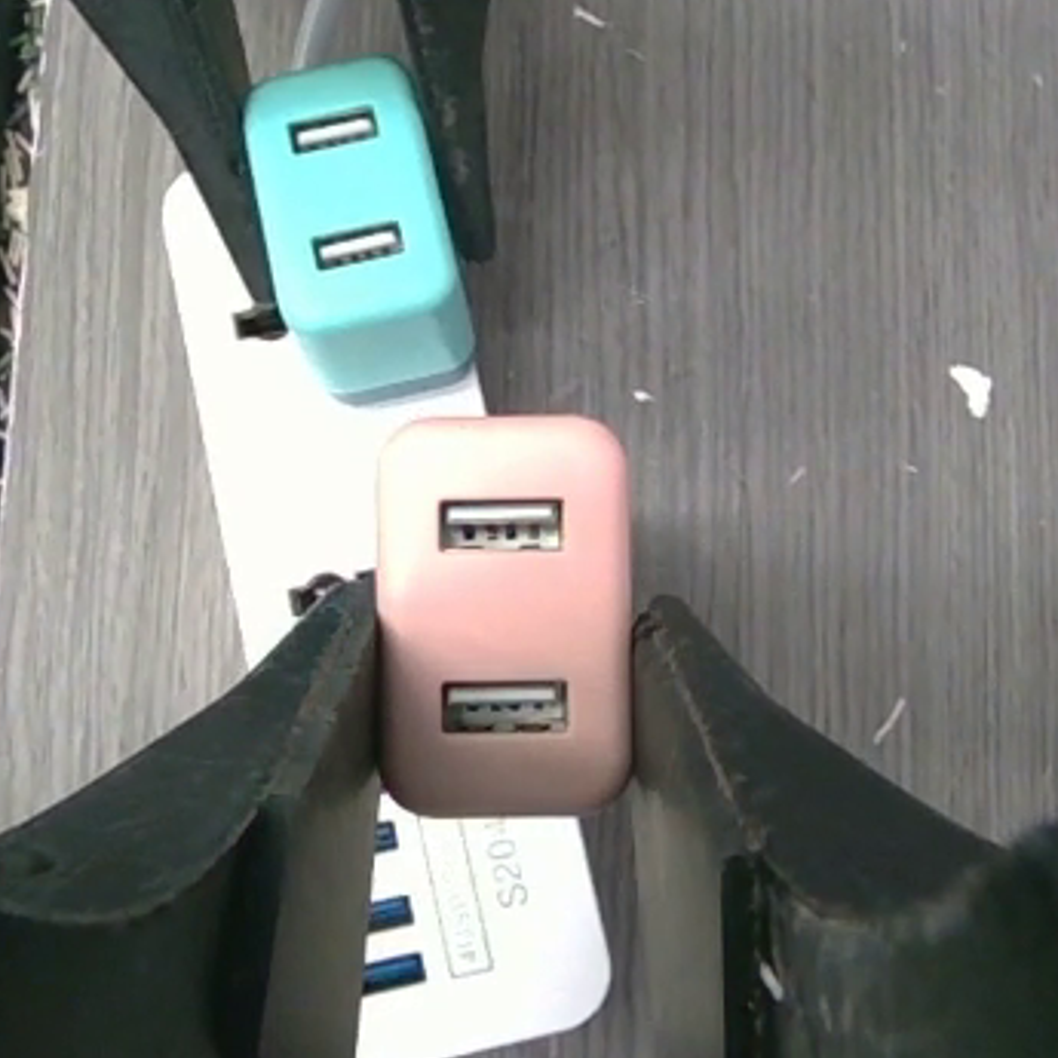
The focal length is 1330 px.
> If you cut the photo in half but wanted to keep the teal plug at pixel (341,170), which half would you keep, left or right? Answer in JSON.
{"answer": "left"}
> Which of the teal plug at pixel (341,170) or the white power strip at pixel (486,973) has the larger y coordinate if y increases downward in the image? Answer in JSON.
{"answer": "the white power strip"}
